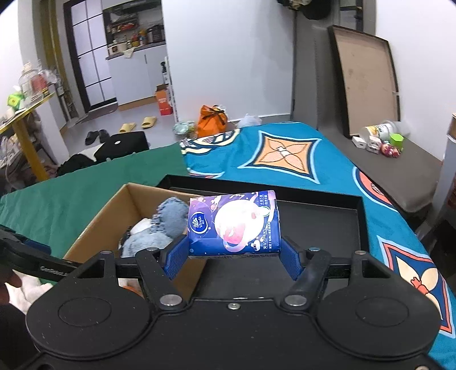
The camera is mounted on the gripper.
1. Give the 3D distance separating the purple printed tissue pack located at (235,224) and the blue patterned blanket located at (281,154). Use a full sentence.
The blue patterned blanket located at (281,154) lies at a distance from the purple printed tissue pack located at (235,224) of about 17 inches.
2. the purple printed tissue pack broader than 3 inches
True or false?
False
3. length the purple printed tissue pack please
Use a full sentence.
The length of the purple printed tissue pack is about 2 inches.
4. For this image, determine the depth of the purple printed tissue pack. Use a full sentence.
Measured from the camera, the purple printed tissue pack is 5 inches away.
